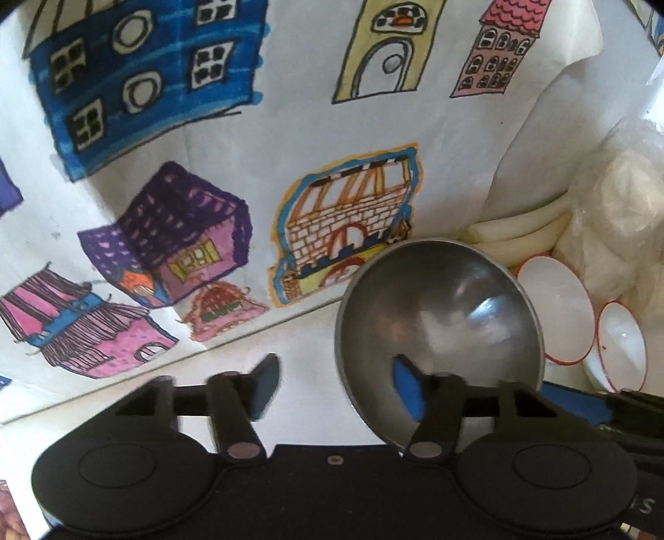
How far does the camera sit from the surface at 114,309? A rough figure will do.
4 in.
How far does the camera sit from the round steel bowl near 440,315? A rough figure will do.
7 in.
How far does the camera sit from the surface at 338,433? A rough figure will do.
7 in.
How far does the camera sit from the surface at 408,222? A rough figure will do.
6 in.
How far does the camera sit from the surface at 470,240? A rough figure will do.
9 in.
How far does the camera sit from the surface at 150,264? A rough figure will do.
4 in.
